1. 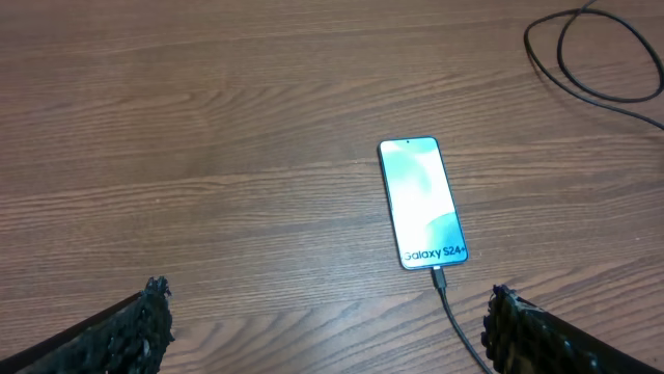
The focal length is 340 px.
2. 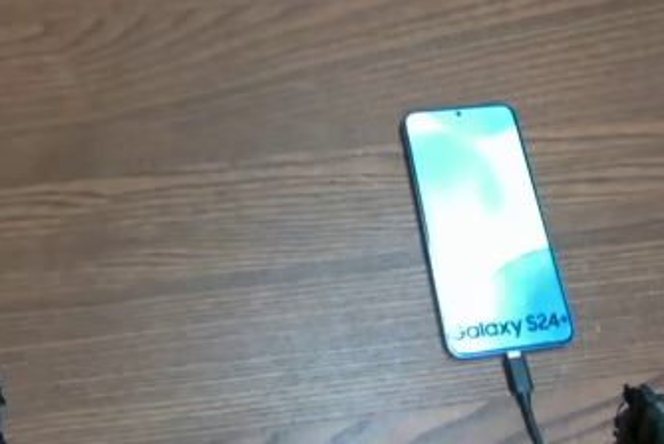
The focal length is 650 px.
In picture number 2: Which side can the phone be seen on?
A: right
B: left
A
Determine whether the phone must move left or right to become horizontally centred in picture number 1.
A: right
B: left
B
